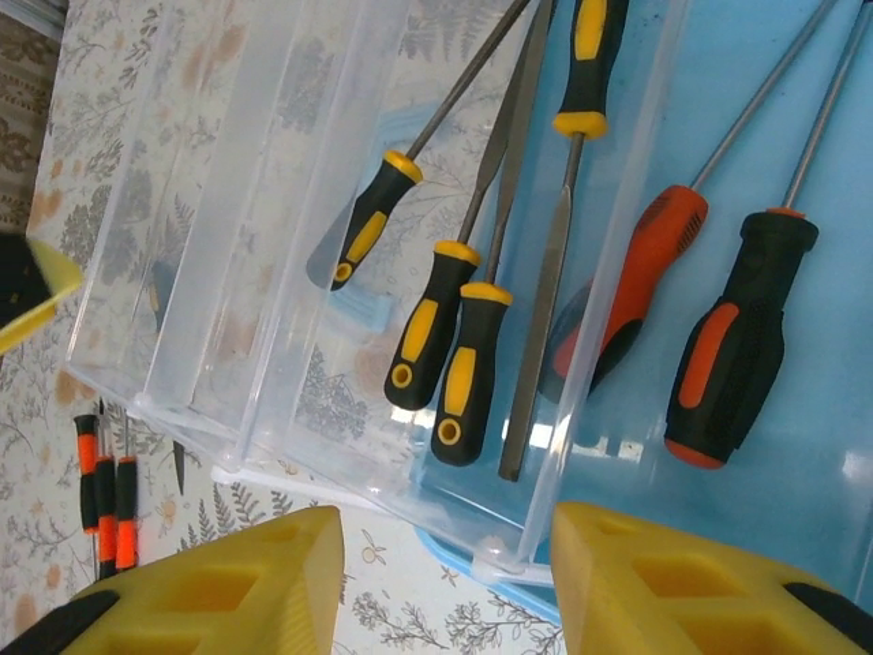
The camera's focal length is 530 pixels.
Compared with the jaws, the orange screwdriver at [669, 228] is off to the right.
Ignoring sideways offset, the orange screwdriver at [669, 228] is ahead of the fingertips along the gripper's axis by 13.9 centimeters.
